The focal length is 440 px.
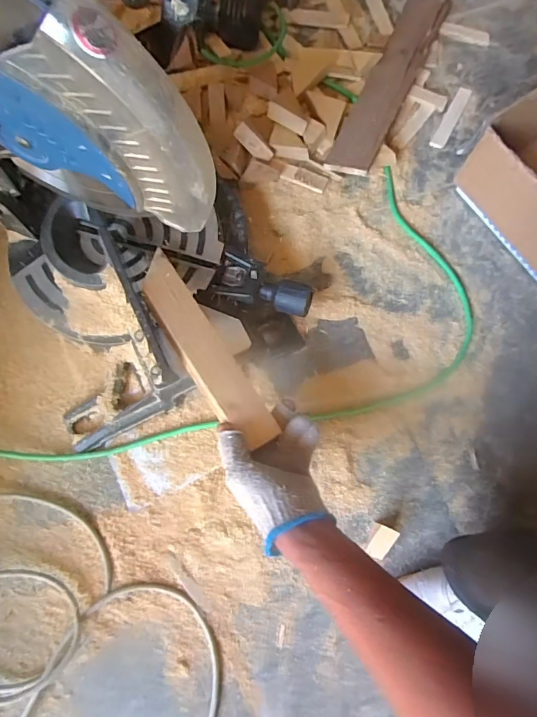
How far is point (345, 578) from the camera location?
351mm

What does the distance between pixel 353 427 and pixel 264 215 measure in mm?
331

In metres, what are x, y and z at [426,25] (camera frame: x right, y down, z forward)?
(0.255, -0.531, 0.703)

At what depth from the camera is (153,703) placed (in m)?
0.49

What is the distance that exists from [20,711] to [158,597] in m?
0.17

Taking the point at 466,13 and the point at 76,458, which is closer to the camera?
the point at 76,458

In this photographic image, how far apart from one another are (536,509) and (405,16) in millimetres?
773

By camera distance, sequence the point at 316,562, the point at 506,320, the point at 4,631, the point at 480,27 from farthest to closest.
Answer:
the point at 480,27 > the point at 506,320 > the point at 4,631 > the point at 316,562

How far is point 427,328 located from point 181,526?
410mm

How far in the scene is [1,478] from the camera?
22.03 inches

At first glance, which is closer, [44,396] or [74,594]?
[74,594]

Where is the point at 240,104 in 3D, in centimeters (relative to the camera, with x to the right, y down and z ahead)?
(-4.2, -39.9, 70.8)

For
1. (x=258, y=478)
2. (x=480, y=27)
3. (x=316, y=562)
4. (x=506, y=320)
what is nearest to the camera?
(x=316, y=562)

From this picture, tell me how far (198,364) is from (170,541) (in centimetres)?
22.0

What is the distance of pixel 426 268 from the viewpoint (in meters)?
0.62

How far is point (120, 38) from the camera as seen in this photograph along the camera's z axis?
0.946ft

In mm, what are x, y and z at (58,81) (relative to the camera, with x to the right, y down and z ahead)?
(-139, -184, 307)

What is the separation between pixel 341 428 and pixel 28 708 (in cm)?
45.9

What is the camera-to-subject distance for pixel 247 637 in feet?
1.65

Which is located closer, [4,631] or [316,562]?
[316,562]

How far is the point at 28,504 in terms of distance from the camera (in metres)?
0.55

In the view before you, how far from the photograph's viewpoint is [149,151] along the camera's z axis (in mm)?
342

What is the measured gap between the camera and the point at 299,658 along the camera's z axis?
0.49 meters
